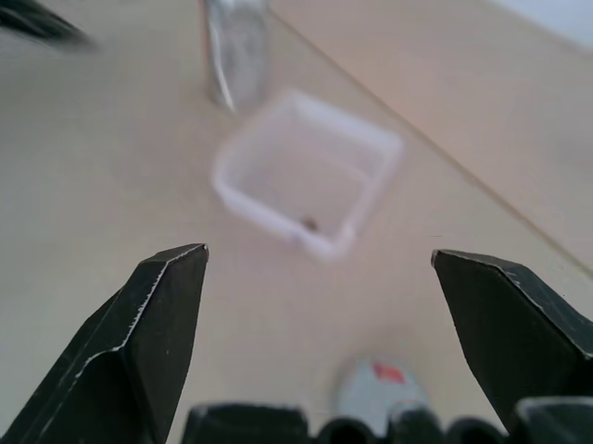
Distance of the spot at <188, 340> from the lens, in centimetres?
Around 8.5 centimetres
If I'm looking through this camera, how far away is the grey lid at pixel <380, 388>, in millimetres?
Around 200 millimetres
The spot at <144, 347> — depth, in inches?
Around 2.5 inches
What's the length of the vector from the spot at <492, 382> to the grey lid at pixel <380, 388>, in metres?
Around 0.136 metres
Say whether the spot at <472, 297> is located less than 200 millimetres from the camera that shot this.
Yes
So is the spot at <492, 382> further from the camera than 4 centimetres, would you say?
Yes
